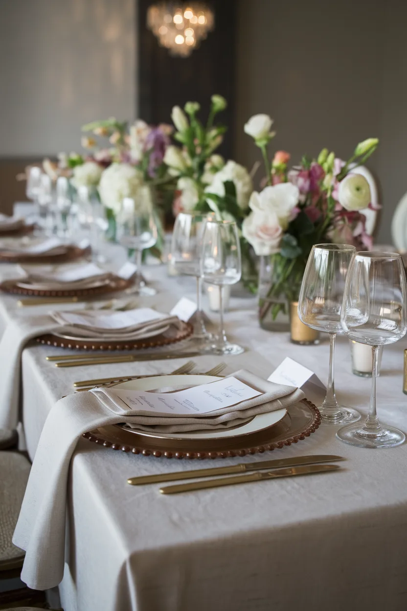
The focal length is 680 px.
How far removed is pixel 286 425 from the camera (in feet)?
3.07

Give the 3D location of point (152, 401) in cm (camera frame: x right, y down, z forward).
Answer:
(-7, 13, 94)

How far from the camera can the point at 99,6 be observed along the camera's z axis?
20.2 ft

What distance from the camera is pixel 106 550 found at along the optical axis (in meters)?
0.70

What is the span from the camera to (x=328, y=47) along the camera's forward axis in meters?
6.79

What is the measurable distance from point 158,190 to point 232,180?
86 cm

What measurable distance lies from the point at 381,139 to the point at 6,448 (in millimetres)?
6245

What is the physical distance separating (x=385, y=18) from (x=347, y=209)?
6.32 meters

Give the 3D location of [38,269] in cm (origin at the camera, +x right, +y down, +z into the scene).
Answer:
(-49, -11, 206)

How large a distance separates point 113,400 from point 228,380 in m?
0.21

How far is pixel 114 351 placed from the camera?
133cm

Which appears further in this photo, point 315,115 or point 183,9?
point 315,115

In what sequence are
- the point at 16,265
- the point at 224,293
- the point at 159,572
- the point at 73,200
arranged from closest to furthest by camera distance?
the point at 159,572 < the point at 224,293 < the point at 16,265 < the point at 73,200

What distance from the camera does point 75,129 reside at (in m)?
6.37

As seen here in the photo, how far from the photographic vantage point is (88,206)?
2.48 m

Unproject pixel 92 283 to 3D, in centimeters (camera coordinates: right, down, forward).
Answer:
(-31, -6, 188)

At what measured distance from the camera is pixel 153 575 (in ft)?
2.16

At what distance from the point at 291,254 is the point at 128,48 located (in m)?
5.42

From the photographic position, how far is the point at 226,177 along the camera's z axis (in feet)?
5.49

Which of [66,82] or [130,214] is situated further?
[66,82]

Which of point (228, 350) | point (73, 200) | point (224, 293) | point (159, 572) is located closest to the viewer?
point (159, 572)

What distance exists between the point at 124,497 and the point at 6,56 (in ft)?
19.6

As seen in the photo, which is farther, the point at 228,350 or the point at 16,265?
the point at 16,265
